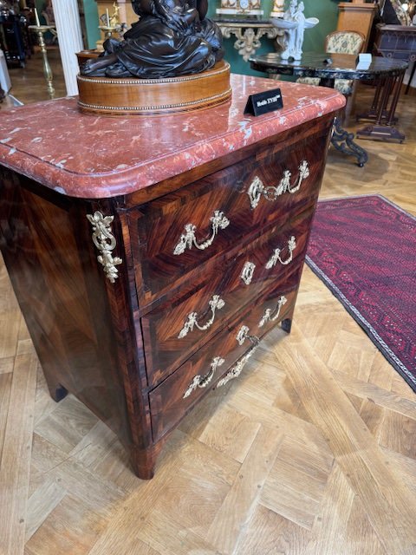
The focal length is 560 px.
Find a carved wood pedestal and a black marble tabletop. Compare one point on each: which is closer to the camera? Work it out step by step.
Carved wood pedestal: pixel (155, 93), depth ~ 156.9 cm
Black marble tabletop: pixel (328, 66), depth ~ 350.8 cm
Depths: 156.9 < 350.8
Closer: carved wood pedestal
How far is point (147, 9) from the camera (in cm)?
159.7
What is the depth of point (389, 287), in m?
2.727
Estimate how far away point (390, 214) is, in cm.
340.0
